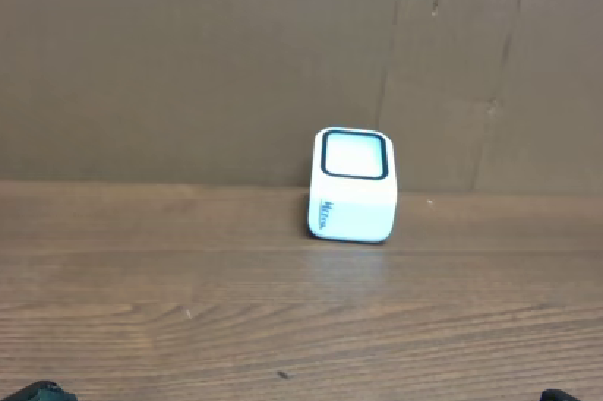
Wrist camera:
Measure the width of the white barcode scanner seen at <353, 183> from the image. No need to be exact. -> About 0.09 m across.
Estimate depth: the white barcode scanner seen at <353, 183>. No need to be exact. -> Roughly 0.49 m from the viewpoint.
